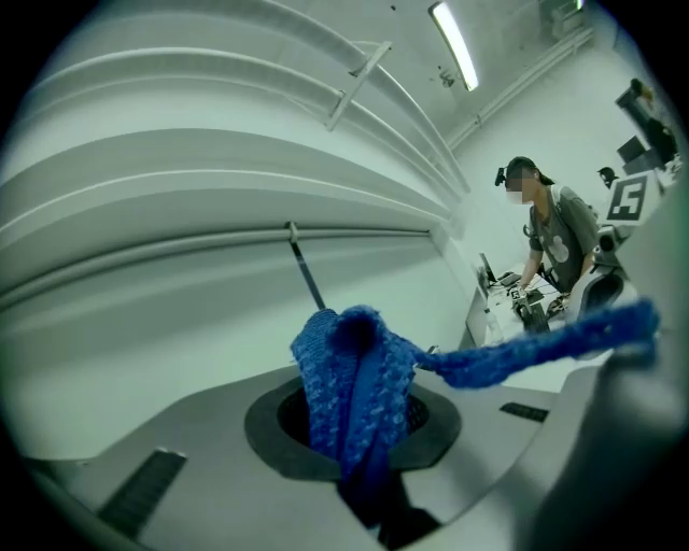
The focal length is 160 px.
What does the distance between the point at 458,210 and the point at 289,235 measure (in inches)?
111.95

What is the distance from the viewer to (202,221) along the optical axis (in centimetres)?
45.1

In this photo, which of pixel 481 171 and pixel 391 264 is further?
pixel 481 171

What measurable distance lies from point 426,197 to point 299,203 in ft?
4.938

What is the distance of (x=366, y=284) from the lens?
85.3 centimetres

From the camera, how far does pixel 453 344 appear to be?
42.10 inches

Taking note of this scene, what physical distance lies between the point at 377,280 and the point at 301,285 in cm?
45.1

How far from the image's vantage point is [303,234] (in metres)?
0.745

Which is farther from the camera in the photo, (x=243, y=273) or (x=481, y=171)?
(x=481, y=171)

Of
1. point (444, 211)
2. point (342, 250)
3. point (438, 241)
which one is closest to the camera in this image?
point (342, 250)

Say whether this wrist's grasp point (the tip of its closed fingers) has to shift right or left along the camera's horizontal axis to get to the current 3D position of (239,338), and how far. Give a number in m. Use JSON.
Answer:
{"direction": "left", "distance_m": 0.340}

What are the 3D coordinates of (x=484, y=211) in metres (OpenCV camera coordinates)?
(2.253, -1.062, 2.048)

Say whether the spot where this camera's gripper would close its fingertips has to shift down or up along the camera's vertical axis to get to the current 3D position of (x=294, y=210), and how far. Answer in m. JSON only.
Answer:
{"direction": "up", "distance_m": 0.339}

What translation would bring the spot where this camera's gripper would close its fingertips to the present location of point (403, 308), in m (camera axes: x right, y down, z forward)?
(0.335, 0.133, 0.818)

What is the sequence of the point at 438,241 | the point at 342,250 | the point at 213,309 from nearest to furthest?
1. the point at 213,309
2. the point at 342,250
3. the point at 438,241

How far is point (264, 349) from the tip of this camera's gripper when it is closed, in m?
0.480

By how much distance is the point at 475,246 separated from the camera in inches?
87.71

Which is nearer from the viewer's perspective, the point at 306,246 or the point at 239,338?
the point at 239,338

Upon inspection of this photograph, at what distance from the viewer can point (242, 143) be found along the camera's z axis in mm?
451

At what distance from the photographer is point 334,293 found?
2.350ft

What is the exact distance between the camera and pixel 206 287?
0.446m

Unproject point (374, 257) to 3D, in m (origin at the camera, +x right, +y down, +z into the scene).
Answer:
(0.181, -0.122, 1.012)

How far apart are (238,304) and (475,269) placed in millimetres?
2594

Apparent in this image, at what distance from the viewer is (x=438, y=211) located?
6.495 feet

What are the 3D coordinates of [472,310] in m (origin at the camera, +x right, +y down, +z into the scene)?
(0.763, 0.202, 0.827)

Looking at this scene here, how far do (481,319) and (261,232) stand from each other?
1344mm

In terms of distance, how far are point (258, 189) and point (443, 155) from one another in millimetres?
1370
